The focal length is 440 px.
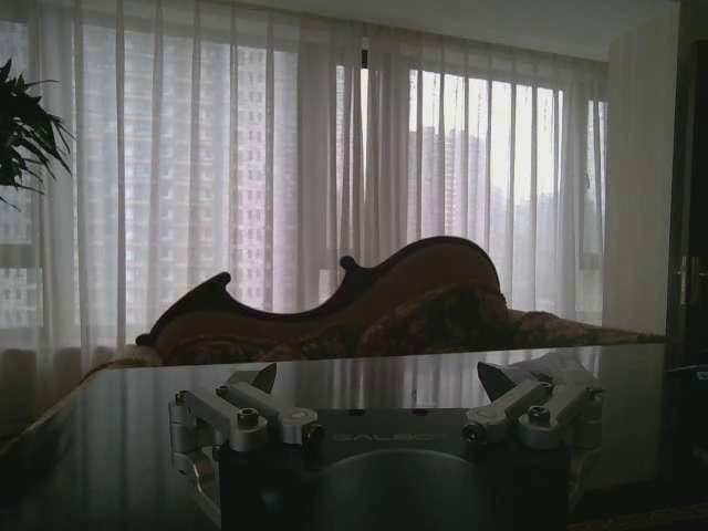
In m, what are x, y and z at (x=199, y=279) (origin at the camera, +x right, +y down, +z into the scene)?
(-0.850, 0.053, 2.390)

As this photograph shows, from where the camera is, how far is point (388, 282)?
6.725 ft

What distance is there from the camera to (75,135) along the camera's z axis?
2.222 m

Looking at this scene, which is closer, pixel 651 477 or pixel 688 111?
pixel 651 477

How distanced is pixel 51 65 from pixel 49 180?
1.894ft

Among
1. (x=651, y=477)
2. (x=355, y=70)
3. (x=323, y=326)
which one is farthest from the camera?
(x=355, y=70)

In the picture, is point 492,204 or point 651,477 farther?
point 492,204

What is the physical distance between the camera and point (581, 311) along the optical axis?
10.290ft

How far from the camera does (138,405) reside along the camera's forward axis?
0.507 m

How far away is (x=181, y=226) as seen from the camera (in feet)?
7.762

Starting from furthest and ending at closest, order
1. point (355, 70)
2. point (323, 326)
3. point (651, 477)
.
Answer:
point (355, 70), point (323, 326), point (651, 477)

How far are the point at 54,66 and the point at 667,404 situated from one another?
279.6cm

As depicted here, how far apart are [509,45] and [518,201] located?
1.044 metres

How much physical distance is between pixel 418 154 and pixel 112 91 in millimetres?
1752

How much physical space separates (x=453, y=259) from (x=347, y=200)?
0.820 m

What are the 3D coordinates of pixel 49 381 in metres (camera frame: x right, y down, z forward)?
(-1.587, 0.580, 2.246)

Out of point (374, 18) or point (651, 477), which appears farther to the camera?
point (374, 18)

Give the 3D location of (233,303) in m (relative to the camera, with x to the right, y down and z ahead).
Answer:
(-0.523, 0.147, 1.890)

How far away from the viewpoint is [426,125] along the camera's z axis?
2768mm

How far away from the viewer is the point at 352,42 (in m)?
2.606

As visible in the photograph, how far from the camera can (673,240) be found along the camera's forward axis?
2.126m

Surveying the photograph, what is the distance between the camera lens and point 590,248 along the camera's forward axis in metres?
3.140

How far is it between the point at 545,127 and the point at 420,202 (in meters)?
1.092
